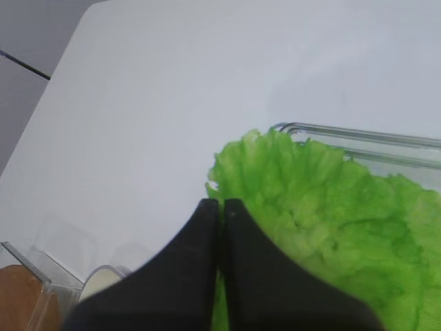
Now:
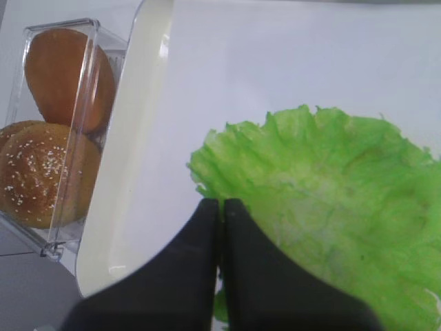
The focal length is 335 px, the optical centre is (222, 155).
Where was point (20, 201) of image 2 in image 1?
out of view
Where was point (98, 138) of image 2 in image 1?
out of view
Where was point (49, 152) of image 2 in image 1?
out of view
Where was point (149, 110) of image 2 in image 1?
out of view
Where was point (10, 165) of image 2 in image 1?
out of view
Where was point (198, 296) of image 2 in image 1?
on the gripper
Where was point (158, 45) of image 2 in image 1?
hidden
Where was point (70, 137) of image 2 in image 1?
out of view
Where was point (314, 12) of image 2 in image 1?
out of view
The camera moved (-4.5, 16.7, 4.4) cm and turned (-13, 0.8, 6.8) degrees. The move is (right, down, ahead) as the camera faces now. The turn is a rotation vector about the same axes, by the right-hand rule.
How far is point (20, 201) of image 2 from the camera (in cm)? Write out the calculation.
Match in image 1: out of view, so can't triangulate
Depth by eye ~ 28.4 cm
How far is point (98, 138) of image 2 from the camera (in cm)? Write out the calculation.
Match in image 1: out of view, so can't triangulate
Depth by eye ~ 29.2 cm
